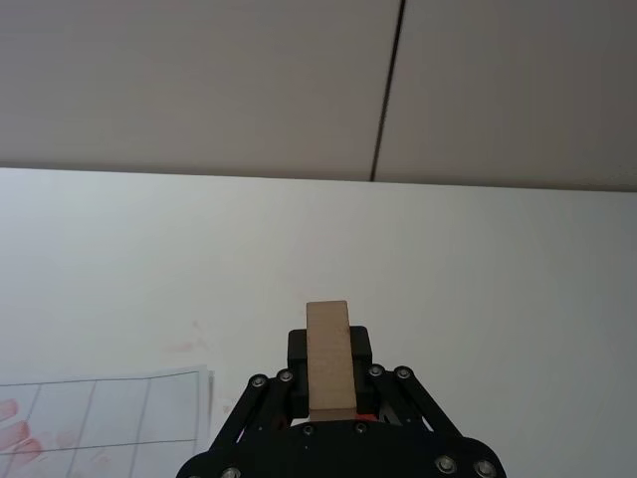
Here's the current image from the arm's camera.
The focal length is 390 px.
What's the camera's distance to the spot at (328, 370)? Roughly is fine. 0.14 meters
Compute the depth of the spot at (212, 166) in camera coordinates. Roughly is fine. 0.41 meters
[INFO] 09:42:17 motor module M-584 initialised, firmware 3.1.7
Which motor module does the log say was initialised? The log says motor module M-584 was initialised.
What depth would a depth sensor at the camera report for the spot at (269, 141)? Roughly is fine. 0.39 meters
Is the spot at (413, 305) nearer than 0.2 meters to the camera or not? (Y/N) N
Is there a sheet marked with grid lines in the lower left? Yes, there is
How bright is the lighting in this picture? Rather dim and uneven
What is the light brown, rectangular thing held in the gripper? A wooden block
